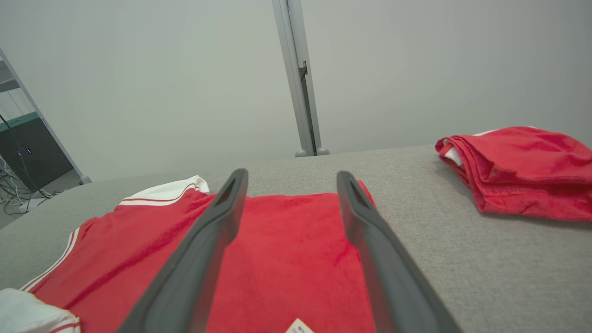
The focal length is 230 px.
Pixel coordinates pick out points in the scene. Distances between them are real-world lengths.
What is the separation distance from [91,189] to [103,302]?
0.42 meters

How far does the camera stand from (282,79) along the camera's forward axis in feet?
2.10

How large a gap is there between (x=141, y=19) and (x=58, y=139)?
2.213 ft

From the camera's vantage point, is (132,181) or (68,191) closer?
(132,181)

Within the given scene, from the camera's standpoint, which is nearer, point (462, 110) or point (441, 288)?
point (441, 288)

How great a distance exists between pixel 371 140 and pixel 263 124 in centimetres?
33.7

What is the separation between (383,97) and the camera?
618 millimetres

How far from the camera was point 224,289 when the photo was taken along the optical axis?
0.647 feet

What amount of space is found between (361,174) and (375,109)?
369 millimetres

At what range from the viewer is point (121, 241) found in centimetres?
28.0

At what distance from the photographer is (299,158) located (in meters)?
0.44

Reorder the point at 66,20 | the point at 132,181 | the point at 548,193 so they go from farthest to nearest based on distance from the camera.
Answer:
1. the point at 66,20
2. the point at 132,181
3. the point at 548,193

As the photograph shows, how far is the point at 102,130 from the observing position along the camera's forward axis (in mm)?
828

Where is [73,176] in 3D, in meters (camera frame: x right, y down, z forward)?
(-1.591, 0.097, 1.562)

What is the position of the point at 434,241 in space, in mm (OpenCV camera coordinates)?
(130, 73, 209)

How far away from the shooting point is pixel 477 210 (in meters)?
0.23

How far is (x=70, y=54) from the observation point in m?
0.70

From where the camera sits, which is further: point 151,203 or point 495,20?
point 495,20

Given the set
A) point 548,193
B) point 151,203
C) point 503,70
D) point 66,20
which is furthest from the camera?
point 66,20

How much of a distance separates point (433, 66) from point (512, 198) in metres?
0.47

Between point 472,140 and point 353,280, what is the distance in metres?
0.21

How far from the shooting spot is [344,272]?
0.19 meters

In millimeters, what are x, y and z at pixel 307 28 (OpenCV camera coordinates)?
(31, -341, 569)
